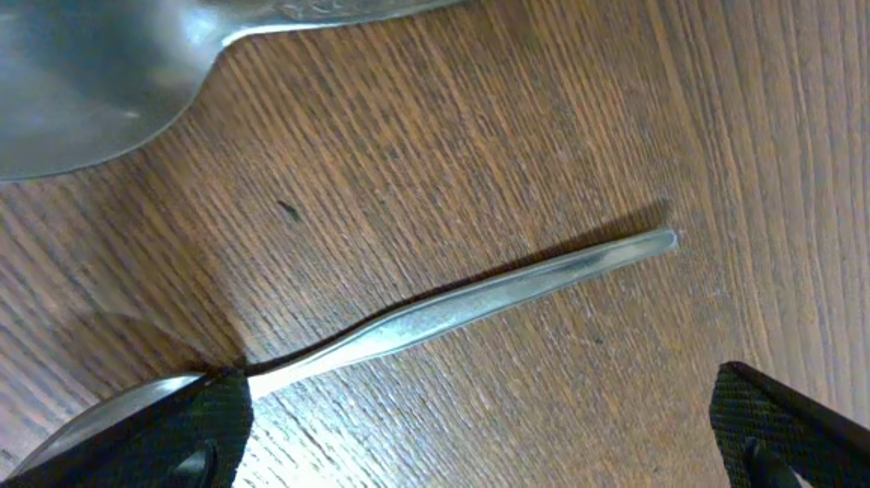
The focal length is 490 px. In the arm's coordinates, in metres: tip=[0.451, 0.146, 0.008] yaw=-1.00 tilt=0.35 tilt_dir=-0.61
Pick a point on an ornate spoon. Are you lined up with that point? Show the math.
Ornate spoon: at (104, 57)
Spot straight below the gripper: (454, 340)
Offset right in the image ≈ -0.052 m
Offset up in the image ≈ 0.061 m
Image right, in the arm's axes = (cos(yaw), sin(yaw)) = (cos(-1.00), sin(-1.00)) = (0.540, -0.841)
Image up, in the arm's axes = (-sin(yaw), cos(yaw)) = (0.841, 0.540)
Move = offset right × image right + offset up × image up = -0.052 × (0.540, -0.841) + 0.061 × (0.841, 0.540) = (0.023, 0.077) m
Target = tip + move = (0.451, 0.146) + (0.023, 0.077) = (0.474, 0.223) m
Distance to move = √(0.023² + 0.077²) = 0.080 m
Lined up (within 0.02 m)? 0.080 ≥ 0.02, so no
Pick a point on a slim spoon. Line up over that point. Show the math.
Slim spoon: at (483, 300)
Spot straight below the gripper: (454, 340)
Offset right in the image ≈ 0.007 m
Offset up in the image ≈ 0.010 m
Image right, in the arm's axes = (cos(yaw), sin(yaw)) = (cos(-1.00), sin(-1.00)) = (0.540, -0.841)
Image up, in the arm's axes = (-sin(yaw), cos(yaw)) = (0.841, 0.540)
Move = offset right × image right + offset up × image up = 0.007 × (0.540, -0.841) + 0.010 × (0.841, 0.540) = (0.012, 0.000) m
Target = tip + move = (0.451, 0.146) + (0.012, 0.000) = (0.463, 0.146) m
Distance to move = √(0.012² + 0.000²) = 0.012 m
Lined up before the move (within 0.02 m)? 0.012 < 0.02, so yes
